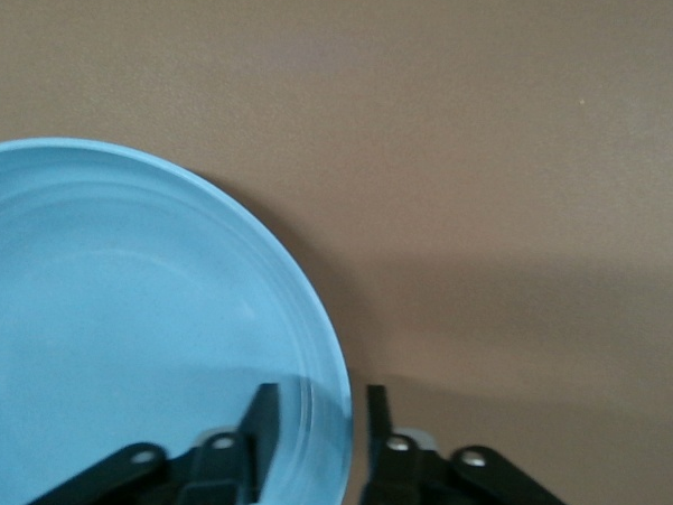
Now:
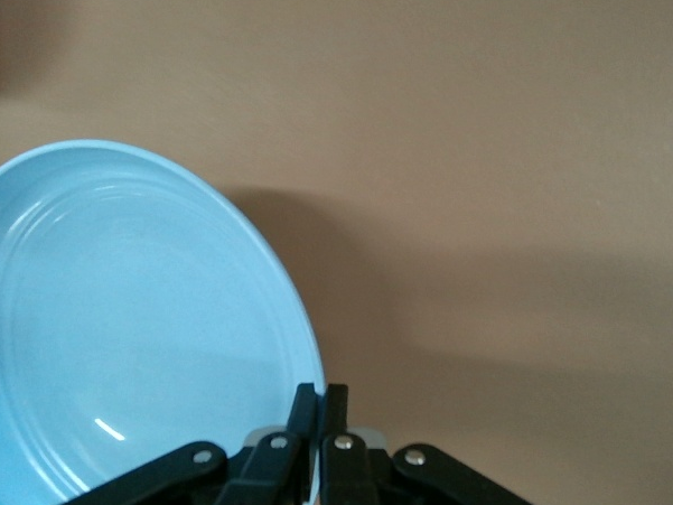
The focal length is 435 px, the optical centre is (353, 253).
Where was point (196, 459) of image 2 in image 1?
on the gripper
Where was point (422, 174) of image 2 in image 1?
[332, 61]
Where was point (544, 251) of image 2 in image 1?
[508, 178]
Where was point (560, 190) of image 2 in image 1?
[530, 88]
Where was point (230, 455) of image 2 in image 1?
moved
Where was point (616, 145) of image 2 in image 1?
[608, 21]
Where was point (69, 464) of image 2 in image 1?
out of view
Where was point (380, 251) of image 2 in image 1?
[270, 178]
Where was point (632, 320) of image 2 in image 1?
[628, 279]
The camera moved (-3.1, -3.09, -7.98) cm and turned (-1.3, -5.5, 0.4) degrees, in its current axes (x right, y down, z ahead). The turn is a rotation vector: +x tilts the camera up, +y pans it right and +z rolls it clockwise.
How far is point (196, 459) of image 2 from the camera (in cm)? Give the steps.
In image 1: it moves with the camera, so can't triangulate
Estimated depth ≈ 10.7 cm
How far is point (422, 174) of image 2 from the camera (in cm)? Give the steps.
In image 1: (332, 61)
Lens distortion: small
With the camera's turn undone = (332, 61) rotated by (1.3, 5.5, -0.4) degrees = (372, 49)
Parallax in y = 49 − 174 = -125 px
Pixels from centre = 49 − 253 = -204 px
Depth = (focal length × move down − pixels from centre × move ahead) ÷ parallax = (435 × (-3.09) − (-204) × (-7.98)) ÷ (-125) = (-1344.15 − 1627.92) ÷ (-125) = -2972.07 ÷ (-125) = 23.8 cm
